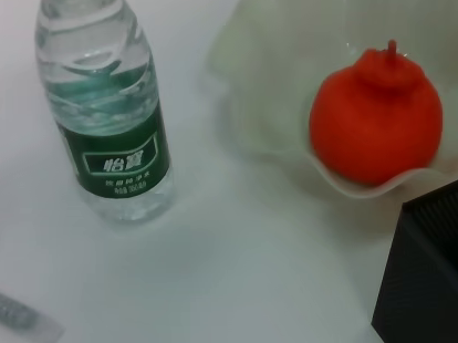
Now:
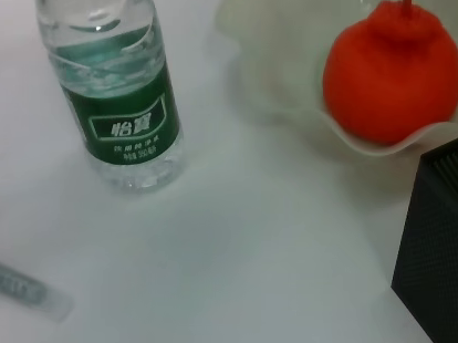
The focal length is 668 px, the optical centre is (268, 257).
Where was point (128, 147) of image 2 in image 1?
[120, 182]
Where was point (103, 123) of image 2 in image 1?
[96, 159]
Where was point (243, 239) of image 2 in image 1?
[229, 273]
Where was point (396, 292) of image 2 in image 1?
[376, 330]
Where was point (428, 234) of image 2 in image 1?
[408, 277]
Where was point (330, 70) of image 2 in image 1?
[317, 112]
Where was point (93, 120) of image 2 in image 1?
[86, 155]
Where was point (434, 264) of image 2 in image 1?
[413, 306]
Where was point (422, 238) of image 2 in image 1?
[401, 281]
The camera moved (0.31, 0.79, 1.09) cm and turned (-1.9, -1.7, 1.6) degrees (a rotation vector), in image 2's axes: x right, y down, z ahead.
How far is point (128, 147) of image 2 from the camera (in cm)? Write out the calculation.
Match in image 1: (120, 182)
Lens distortion: small
Corrected for the turn = (120, 182) rotated by (1.9, 1.7, -1.6) degrees = (138, 164)
Shift in y = 164 - 147 = 17 px
Pixels from centre = 164 - 257 = -93 px
Depth = (focal length * move down - pixels from centre * move ahead) / shift = (668 * 0.79 - (-93) * 1.09) / 17 = (527.72 - (-101.37)) / 17 = 629.09 / 17 = 37.0 cm
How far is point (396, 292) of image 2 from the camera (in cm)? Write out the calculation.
Match in image 1: (376, 330)
Lens distortion: small
Corrected for the turn = (376, 330) rotated by (1.9, 1.7, -1.6) degrees = (398, 305)
Shift in y = 305 - 292 = 13 px
Pixels from centre = 305 - 257 = 48 px
Depth = (focal length * move down - pixels from centre * move ahead) / shift = (668 * 0.79 - 48 * 1.09) / 13 = (527.72 - 52.32) / 13 = 475.4 / 13 = 36.6 cm
